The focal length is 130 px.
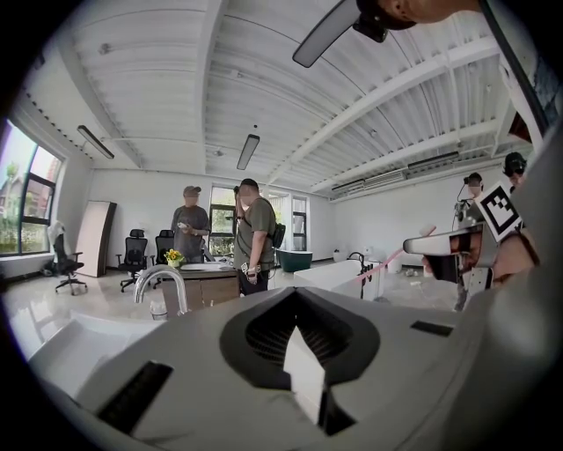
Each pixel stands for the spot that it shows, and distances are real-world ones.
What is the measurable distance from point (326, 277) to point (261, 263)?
0.772m

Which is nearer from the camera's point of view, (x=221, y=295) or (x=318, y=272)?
(x=221, y=295)

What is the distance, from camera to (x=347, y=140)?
1.921 meters

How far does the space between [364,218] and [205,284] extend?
4019 millimetres

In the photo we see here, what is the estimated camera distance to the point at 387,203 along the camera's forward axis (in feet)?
9.907

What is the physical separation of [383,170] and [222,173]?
392.6 centimetres

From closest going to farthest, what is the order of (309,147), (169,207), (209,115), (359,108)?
(359,108), (209,115), (309,147), (169,207)

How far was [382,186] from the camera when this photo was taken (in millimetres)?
2945

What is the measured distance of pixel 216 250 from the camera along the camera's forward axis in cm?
301.8

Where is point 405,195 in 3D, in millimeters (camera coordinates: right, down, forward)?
(3019, -727, 2638)

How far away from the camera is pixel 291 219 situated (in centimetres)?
372.2

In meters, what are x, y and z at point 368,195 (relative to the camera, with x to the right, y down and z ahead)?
(2.428, -0.846, 3.485)

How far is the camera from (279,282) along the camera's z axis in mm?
2425

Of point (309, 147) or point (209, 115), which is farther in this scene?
point (309, 147)

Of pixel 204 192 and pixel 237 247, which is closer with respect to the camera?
pixel 237 247

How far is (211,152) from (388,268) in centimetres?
464.7

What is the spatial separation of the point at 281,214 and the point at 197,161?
100.34 inches

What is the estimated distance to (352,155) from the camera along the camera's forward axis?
2.357m

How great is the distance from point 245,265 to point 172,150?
8.294 ft

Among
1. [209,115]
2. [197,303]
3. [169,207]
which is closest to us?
[197,303]

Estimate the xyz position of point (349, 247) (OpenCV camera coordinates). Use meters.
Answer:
(2.021, 0.729, 3.901)

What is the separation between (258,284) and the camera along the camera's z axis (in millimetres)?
1090

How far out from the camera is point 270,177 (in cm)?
327.9
